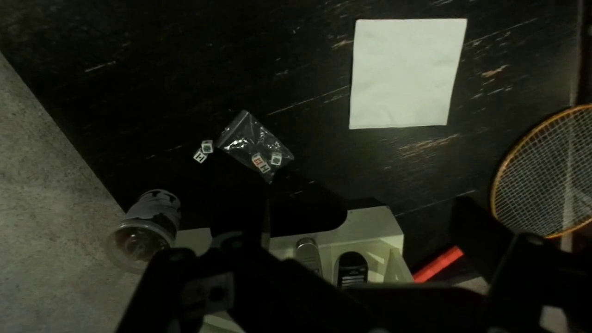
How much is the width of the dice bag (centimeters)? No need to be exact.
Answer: 7 cm
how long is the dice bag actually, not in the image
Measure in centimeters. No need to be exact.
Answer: 11 cm
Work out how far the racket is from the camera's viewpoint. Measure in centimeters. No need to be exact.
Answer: 61 cm
